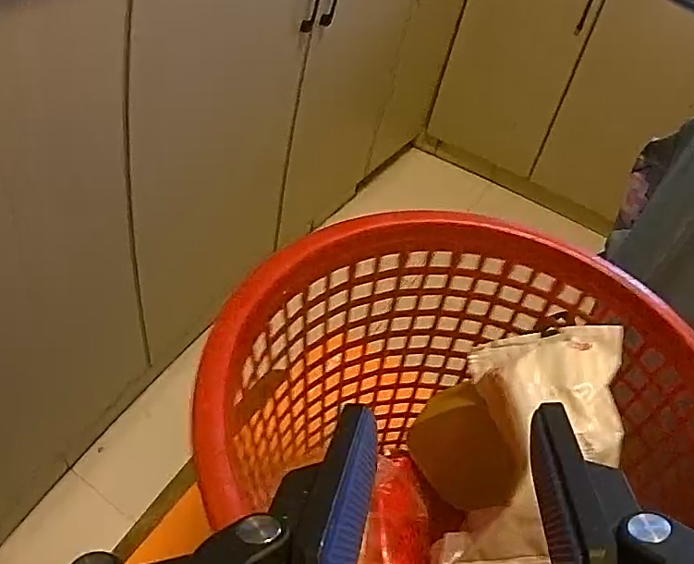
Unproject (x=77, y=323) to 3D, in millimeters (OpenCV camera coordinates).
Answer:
(-368, 55, 705)

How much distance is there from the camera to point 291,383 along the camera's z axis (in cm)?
23.6

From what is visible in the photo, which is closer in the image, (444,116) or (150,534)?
(150,534)

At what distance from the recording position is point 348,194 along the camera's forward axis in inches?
56.45

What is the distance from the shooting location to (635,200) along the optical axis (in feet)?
2.145

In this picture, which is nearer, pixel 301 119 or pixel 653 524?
pixel 653 524

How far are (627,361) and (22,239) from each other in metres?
0.587

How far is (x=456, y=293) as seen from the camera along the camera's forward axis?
264mm

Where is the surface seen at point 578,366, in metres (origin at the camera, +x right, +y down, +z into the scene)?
(0.089, 0.033, 0.204)

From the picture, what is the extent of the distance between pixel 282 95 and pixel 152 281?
364 millimetres

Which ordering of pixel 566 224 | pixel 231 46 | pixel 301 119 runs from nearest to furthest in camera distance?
pixel 231 46 → pixel 301 119 → pixel 566 224

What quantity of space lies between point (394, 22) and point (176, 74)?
629mm

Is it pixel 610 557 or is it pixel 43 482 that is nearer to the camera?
pixel 610 557

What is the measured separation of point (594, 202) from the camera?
1538 millimetres

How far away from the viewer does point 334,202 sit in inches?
54.07

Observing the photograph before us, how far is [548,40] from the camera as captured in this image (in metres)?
1.357

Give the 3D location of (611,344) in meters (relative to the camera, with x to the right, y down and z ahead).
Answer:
(0.107, 0.026, 0.212)

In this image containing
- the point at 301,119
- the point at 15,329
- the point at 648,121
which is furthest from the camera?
the point at 648,121

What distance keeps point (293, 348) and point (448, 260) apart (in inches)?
3.21

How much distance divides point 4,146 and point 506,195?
1449 mm

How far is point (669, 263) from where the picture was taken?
15.25 inches

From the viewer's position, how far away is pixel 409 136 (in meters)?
1.621

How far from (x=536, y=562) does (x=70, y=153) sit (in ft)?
1.922
